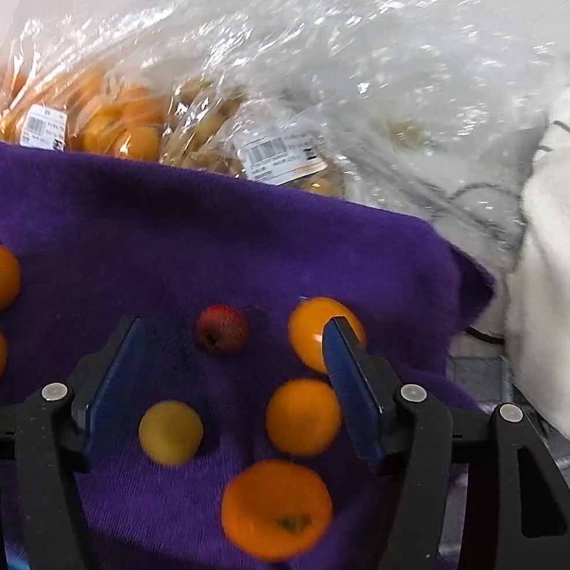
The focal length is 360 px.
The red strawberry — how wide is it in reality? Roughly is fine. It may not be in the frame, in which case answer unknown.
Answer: approximately 1in
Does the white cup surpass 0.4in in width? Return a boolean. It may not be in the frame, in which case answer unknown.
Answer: unknown
